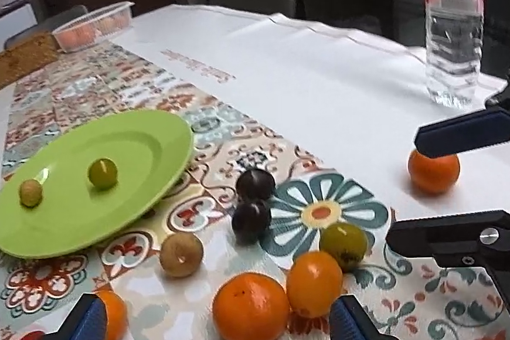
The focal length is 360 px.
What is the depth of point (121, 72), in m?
0.62
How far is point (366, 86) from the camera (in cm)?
37.7
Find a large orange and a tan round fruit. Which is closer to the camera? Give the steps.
Large orange: pixel (249, 308), depth ≈ 16.9 cm
Tan round fruit: pixel (180, 252), depth ≈ 22.0 cm
Depths: 16.9 < 22.0
Closer: large orange
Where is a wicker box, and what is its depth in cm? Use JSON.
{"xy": [37, 51], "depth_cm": 89.3}
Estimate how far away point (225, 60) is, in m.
0.53
